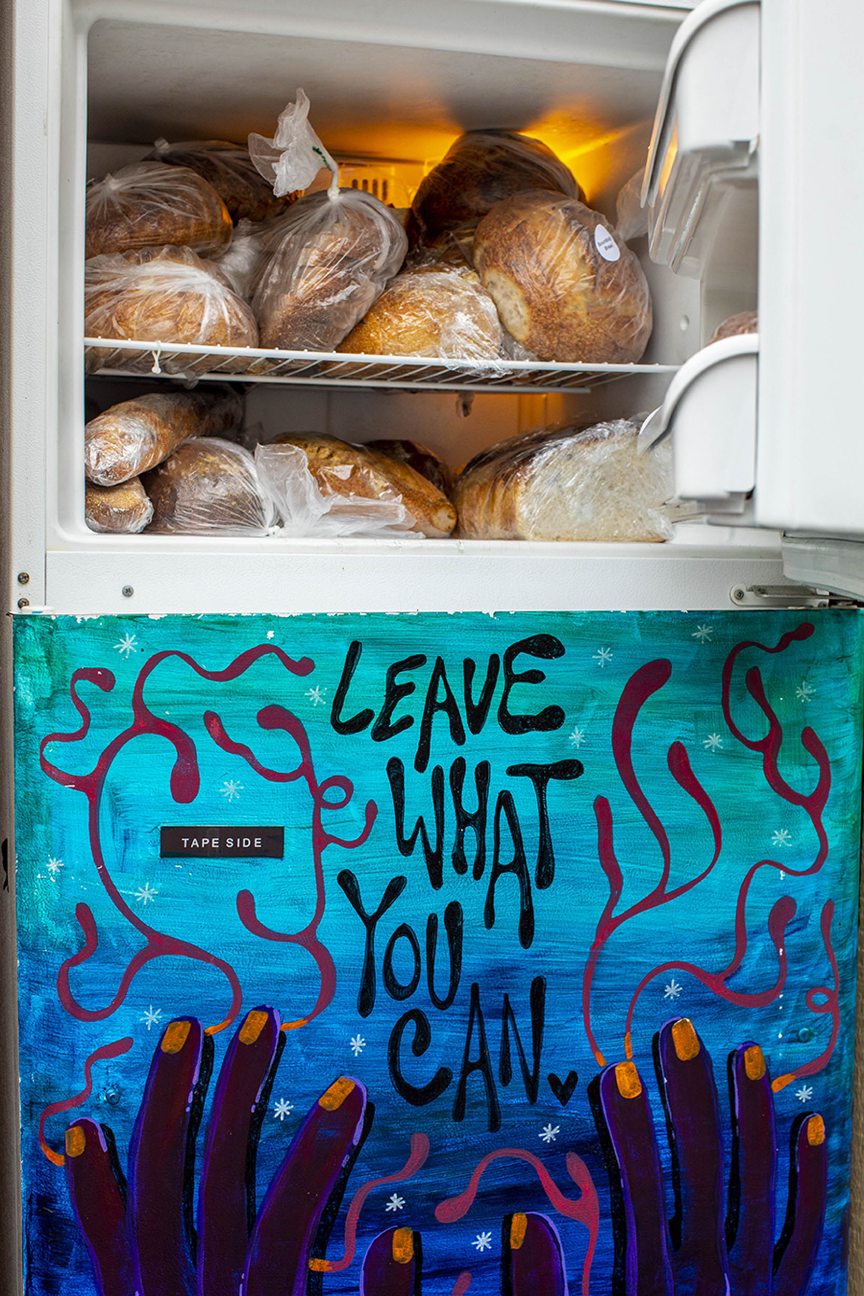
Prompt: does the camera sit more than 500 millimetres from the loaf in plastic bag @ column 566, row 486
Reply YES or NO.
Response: YES

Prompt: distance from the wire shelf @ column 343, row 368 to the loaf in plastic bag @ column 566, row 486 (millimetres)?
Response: 195 millimetres

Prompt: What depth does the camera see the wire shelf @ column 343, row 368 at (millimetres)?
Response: 1095 millimetres

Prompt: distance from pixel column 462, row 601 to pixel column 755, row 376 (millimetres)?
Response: 282 millimetres

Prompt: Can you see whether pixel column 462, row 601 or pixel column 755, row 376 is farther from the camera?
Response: pixel column 462, row 601

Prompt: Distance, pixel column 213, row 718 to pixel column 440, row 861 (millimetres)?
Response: 188 millimetres

